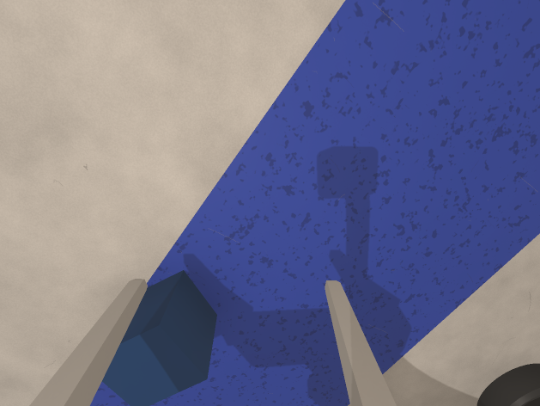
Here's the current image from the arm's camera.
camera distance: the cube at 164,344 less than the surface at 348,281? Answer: yep
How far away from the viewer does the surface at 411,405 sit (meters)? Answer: 0.22 m
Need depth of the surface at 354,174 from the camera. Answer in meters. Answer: 0.14 m
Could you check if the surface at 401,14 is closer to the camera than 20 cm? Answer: yep
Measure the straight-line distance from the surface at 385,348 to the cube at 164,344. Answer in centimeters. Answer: 18 cm
